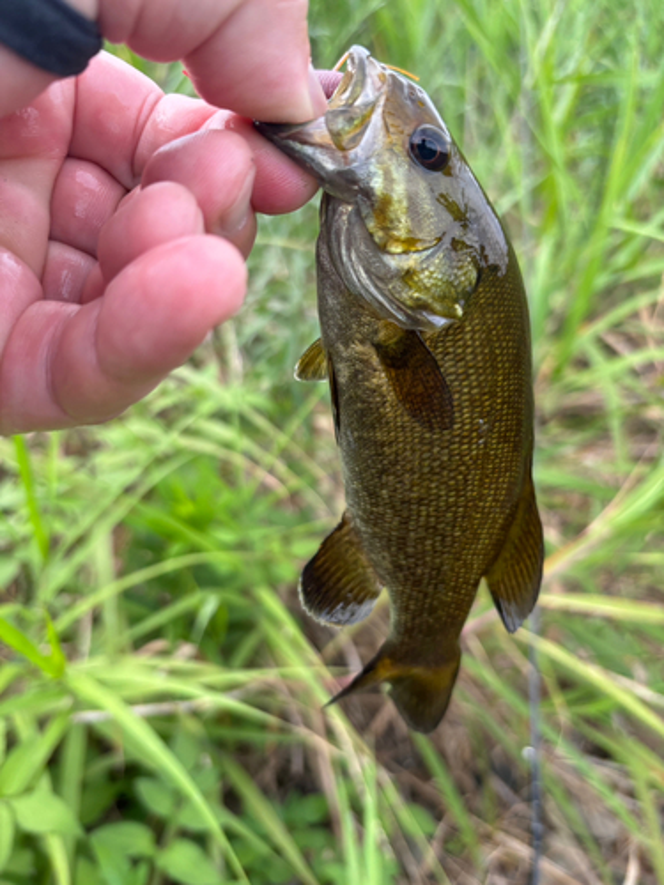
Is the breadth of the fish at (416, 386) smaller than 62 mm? Yes
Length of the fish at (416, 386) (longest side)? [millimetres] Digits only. 140
